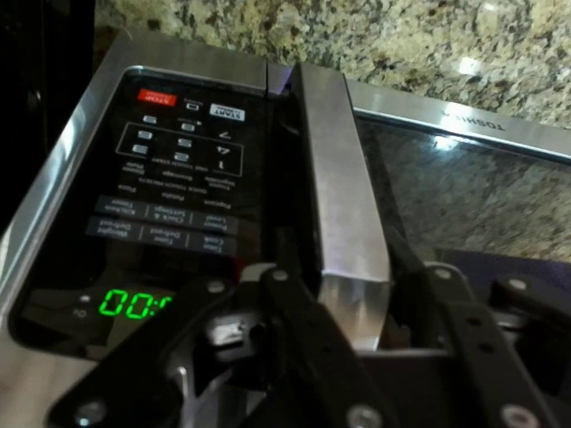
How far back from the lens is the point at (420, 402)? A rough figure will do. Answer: Estimated at 3 inches.
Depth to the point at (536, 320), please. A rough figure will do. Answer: That's 5 inches.
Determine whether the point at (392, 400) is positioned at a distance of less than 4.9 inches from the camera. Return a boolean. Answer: True
